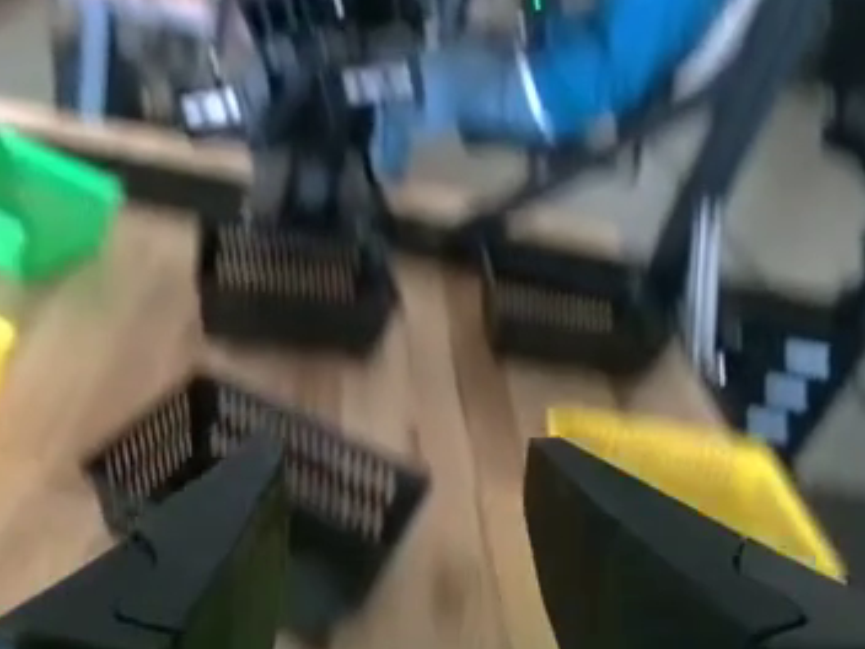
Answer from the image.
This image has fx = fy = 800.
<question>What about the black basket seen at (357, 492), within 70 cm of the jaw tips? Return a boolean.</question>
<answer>True</answer>
